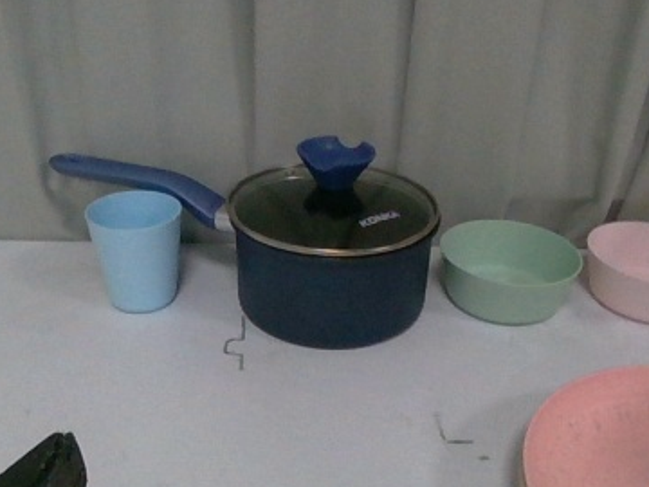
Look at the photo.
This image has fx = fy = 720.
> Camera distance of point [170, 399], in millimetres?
502
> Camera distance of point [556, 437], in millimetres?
447
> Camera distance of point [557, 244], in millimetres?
652
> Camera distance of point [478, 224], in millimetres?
670
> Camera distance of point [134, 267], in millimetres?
566
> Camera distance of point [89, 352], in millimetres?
548
